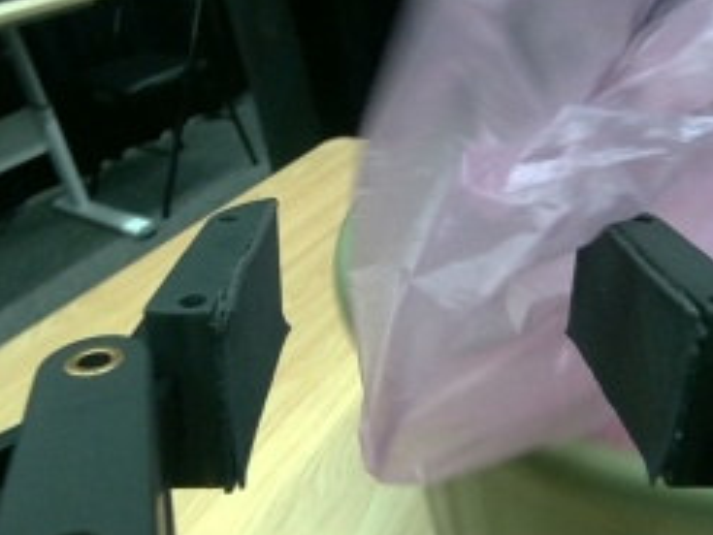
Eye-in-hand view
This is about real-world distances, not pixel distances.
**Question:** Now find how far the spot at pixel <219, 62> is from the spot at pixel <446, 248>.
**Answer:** Straight line: 229cm.

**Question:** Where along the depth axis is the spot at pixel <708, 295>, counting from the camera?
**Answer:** I'd say 7cm.

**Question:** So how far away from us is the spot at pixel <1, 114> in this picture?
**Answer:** It's roughly 202cm from the lens.

